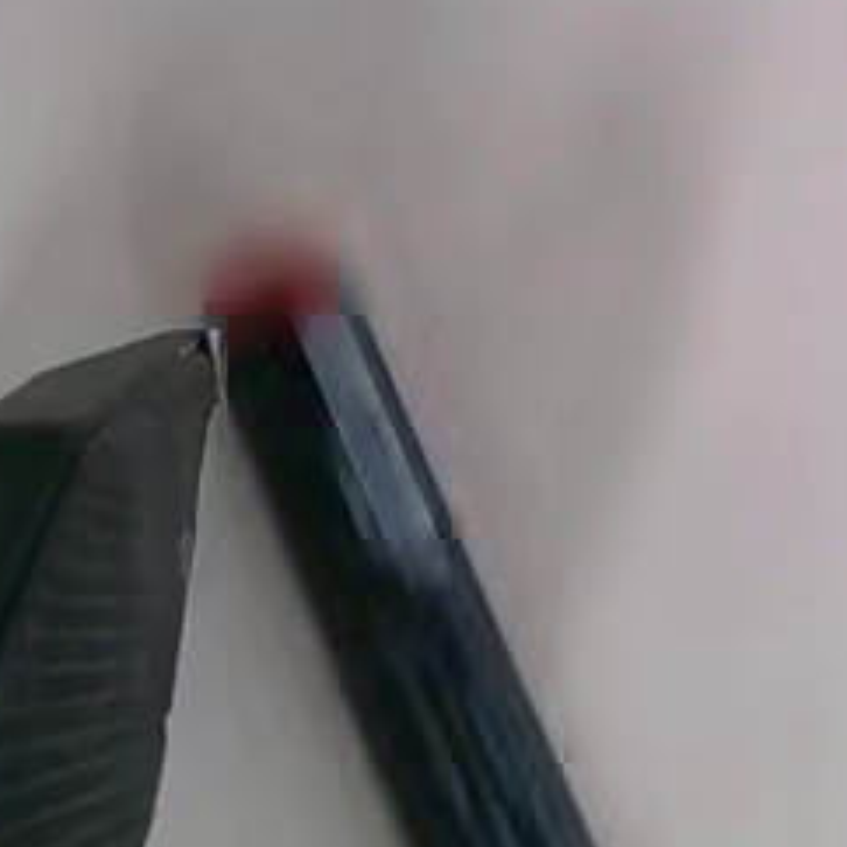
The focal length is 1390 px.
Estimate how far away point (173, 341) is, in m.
0.10
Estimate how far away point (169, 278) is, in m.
0.18
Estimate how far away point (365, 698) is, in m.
0.16
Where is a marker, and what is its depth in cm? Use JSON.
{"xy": [428, 684], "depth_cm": 15.8}
